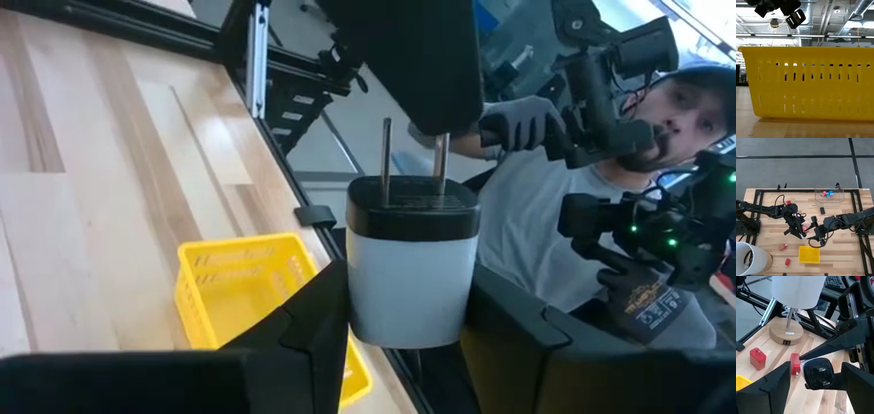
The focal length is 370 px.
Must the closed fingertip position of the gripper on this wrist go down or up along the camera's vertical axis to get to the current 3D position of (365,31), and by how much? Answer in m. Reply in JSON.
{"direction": "up", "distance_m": 0.048}

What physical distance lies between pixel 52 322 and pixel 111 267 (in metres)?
0.05

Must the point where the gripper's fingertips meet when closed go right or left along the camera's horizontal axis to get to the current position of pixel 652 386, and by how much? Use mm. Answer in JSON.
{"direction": "right", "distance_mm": 20}

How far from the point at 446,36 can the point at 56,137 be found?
394mm

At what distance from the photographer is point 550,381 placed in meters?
0.06

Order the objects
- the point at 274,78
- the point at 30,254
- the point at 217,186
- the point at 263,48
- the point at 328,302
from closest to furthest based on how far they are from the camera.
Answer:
the point at 328,302, the point at 30,254, the point at 217,186, the point at 263,48, the point at 274,78

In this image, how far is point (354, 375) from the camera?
0.31m

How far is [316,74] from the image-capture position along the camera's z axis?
71.0 cm

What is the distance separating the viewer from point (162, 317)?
0.29 meters

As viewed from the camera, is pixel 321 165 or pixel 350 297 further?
pixel 321 165

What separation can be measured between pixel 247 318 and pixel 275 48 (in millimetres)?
507

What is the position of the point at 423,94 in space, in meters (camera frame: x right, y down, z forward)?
(0.009, -0.020, 0.065)

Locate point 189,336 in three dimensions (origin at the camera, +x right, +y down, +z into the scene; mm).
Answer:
(-141, 98, 288)

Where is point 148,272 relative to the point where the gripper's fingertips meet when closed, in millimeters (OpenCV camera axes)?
(-191, 32, 193)

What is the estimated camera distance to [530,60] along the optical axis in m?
3.87

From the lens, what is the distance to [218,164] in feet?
1.42

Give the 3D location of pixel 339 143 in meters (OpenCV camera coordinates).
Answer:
(-0.207, -0.456, 2.518)

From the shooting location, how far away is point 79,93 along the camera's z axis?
0.37m

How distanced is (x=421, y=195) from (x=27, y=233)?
31.6 cm

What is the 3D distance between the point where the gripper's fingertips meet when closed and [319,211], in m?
0.38

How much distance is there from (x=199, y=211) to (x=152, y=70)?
0.22 metres

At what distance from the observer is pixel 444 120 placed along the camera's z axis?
0.07 meters

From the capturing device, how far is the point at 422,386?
0.42m

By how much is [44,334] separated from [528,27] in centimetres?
450.3

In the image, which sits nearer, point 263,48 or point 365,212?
point 365,212

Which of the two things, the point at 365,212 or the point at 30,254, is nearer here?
the point at 365,212

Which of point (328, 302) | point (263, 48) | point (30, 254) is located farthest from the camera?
point (263, 48)
